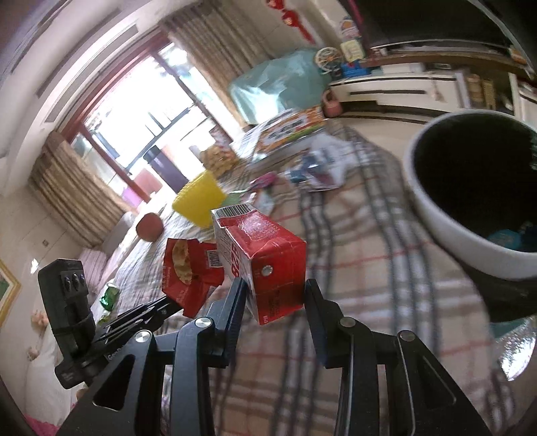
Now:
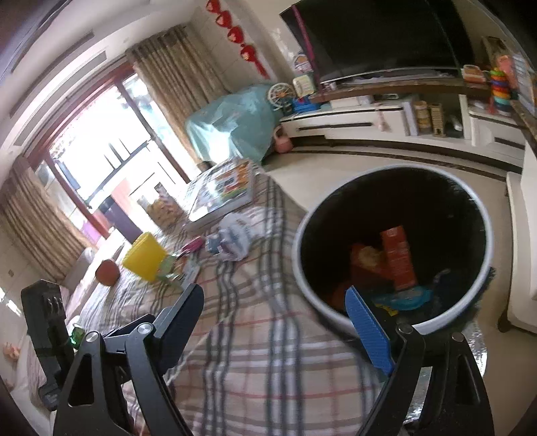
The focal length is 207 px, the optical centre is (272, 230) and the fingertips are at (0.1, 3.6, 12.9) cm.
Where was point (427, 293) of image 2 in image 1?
[517, 240]
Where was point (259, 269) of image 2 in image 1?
[368, 194]
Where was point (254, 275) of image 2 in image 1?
[360, 202]
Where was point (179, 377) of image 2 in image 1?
[245, 341]
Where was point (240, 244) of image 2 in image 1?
[337, 169]
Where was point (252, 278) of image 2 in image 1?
[357, 206]
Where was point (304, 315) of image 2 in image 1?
[432, 245]
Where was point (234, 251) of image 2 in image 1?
[330, 176]
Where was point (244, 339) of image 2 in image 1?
[349, 285]
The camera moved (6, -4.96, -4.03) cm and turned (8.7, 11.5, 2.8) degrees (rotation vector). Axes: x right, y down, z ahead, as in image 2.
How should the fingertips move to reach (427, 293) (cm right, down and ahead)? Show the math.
Same point in image 1: (517, 240)
Lens distortion: too large to triangulate
Estimated depth ≈ 19.7 cm
Right of the camera ≈ 19.4 cm
Down from the camera ≈ 7.9 cm
From the fingertips = (right, down, depth) - fingertips = (19.4, 7.9, 19.7) - (0.1, 3.6, 12.9) = (19.3, 4.3, 6.8) cm
Would the fingertips close on that exact spot? no
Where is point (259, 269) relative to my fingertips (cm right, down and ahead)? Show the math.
Same point in image 1: (368, 194)
Lens distortion: too large to triangulate
Estimated depth ≈ 21.7 cm
Right of the camera = (x - centre x) × depth / focal length = (259 - 272) × 21.7 / 207 = -1.4 cm
Down from the camera = (y - centre y) × depth / focal length = (269 - 230) × 21.7 / 207 = 4.1 cm
From the fingertips = (right, down, depth) - fingertips = (-1.4, 4.1, 21.7) - (0.1, 3.6, 12.9) = (-1.5, 0.5, 8.8) cm
Would the fingertips close on that exact spot? no
